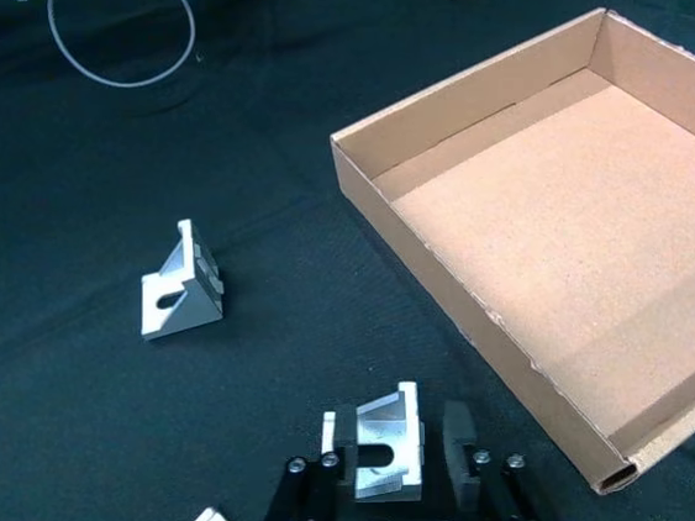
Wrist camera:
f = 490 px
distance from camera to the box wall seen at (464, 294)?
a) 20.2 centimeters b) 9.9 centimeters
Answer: a
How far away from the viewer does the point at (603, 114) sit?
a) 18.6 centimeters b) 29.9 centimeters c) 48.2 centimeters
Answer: b
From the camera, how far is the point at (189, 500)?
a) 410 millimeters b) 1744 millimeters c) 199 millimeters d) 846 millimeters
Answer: c
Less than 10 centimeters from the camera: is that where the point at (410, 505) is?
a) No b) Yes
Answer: a
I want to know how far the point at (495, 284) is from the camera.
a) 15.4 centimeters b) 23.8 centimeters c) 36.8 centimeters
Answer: b
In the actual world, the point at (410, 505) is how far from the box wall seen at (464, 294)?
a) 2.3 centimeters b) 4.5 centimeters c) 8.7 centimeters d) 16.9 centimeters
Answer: c
